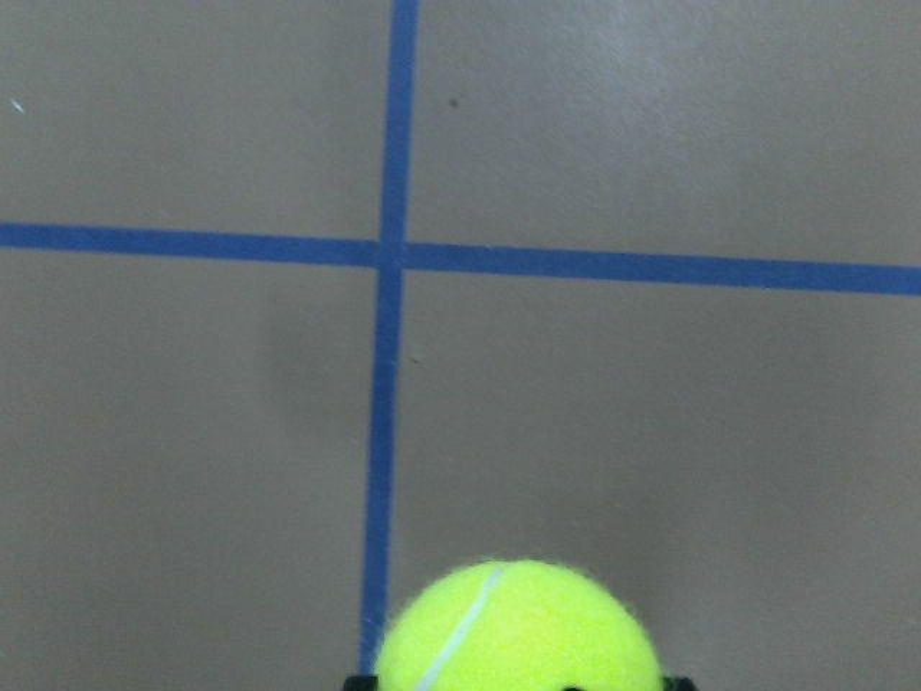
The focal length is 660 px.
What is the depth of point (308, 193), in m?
0.256
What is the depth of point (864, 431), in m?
0.233
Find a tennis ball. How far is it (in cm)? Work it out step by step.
Position in the image: (500, 625)
Edges: (392, 625), (639, 625)
Apparent span = 639 - 392 = 247 px
Actual span ~ 5.8 cm
Distance from the camera = focal length * actual span / apparent span = 660 * 5.8 / 247 = 15.5 cm
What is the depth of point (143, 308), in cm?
26.2
